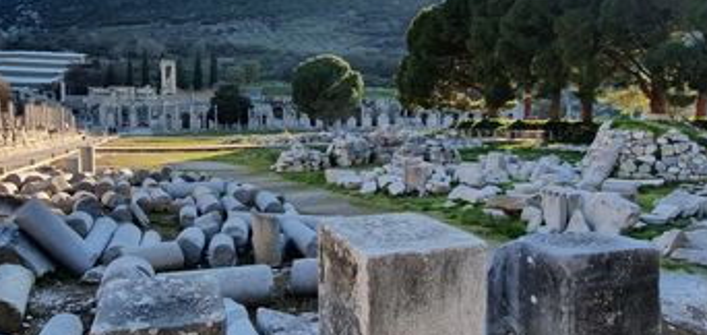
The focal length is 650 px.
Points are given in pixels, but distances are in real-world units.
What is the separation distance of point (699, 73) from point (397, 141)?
1088cm

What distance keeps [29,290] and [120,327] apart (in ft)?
14.3

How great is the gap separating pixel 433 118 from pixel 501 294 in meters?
64.3

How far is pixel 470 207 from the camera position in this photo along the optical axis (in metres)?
11.7

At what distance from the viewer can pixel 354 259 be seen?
229 cm

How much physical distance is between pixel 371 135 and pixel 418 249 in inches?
1026

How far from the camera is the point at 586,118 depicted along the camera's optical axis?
95.3 feet

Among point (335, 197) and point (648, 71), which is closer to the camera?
point (335, 197)

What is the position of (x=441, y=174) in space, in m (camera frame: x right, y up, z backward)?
(1.98, -0.16, -15.38)

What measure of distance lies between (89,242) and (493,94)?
2974cm

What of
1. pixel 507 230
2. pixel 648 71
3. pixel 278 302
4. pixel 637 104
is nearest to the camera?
pixel 278 302

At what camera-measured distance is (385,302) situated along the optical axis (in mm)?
2253

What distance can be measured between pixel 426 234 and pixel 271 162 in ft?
78.1

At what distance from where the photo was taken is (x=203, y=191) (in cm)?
1227

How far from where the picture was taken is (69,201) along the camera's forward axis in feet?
33.8

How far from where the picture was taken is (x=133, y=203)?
1032 cm

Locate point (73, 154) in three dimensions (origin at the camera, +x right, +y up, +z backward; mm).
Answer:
(-11445, 536, -25297)

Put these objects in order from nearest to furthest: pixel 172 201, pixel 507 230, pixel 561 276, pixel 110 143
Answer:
pixel 561 276 < pixel 507 230 < pixel 172 201 < pixel 110 143

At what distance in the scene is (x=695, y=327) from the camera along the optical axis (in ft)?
11.1

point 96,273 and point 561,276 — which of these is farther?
point 96,273

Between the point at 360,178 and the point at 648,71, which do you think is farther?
the point at 648,71

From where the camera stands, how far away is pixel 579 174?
51.6ft

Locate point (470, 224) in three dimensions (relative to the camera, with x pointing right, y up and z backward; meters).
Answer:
(1.73, -0.86, -10.18)
